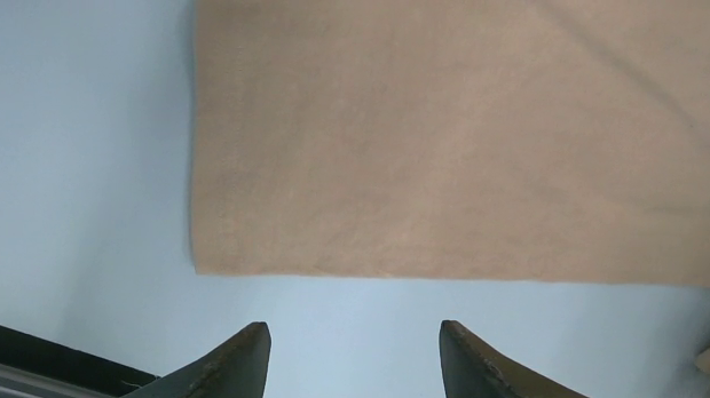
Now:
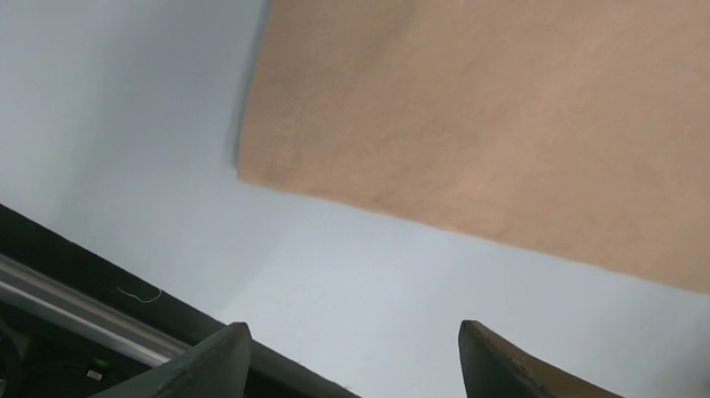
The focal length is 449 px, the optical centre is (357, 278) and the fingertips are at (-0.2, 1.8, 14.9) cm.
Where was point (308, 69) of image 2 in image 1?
[233, 178]
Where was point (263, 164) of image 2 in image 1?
[215, 257]
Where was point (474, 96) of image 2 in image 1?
[376, 166]
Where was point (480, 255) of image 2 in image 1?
[424, 293]
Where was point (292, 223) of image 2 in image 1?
[251, 300]
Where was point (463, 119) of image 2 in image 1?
[372, 186]
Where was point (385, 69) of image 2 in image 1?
[295, 163]
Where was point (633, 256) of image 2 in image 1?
[566, 265]
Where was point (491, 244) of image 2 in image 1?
[431, 281]
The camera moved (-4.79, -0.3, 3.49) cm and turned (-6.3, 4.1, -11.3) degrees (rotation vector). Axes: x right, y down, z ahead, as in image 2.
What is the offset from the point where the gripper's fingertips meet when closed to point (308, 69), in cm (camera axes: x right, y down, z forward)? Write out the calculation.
Match in image 1: (233, 178)
Lens distortion: small
Without the rotation = (233, 178) rotated by (6.3, -4.1, 11.3) degrees = (221, 95)
Shift in x = 221 - 308 = -87 px
Pixels from centre = 221 - 357 = -136 px
Depth = (focal length * move right - pixels from centre * move ahead) / shift = (449 * (-4.79) - (-136) * 3.49) / (-87) = (-2150.71 - (-474.64)) / (-87) = -1676.07 / (-87) = 19.3 cm
Right of the camera = (x - centre x) * depth / focal length = (308 - 357) * 19.3 / 449 = -2.1 cm
Down from the camera = (y - centre y) * depth / focal length = (69 - 278) * 19.3 / 449 = -9.0 cm
Offset = (right, down, depth) - fingertips = (-2.1, -9.0, 19.3) - (-0.2, 1.8, 14.9) = (-1.9, -10.8, 4.4) cm
Between the fingers? no
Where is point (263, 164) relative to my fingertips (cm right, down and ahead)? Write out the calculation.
Match in image 1: (215, 257)
Lens distortion: small
Without the rotation = (215, 257) rotated by (6.3, -4.1, 11.3) degrees = (189, 174)
Shift in x = 189 - 263 = -74 px
Pixels from centre = 189 - 357 = -168 px
Depth = (focal length * move right - pixels from centre * move ahead) / shift = (449 * (-4.79) - (-168) * 3.49) / (-74) = (-2150.71 - (-586.32)) / (-74) = -1564.39 / (-74) = 21.1 cm
Right of the camera = (x - centre x) * depth / focal length = (263 - 357) * 21.1 / 449 = -4.4 cm
Down from the camera = (y - centre y) * depth / focal length = (164 - 278) * 21.1 / 449 = -5.4 cm
Offset = (right, down, depth) - fingertips = (-4.4, -5.4, 21.1) - (-0.2, 1.8, 14.9) = (-4.2, -7.2, 6.2) cm
Between the fingers? no
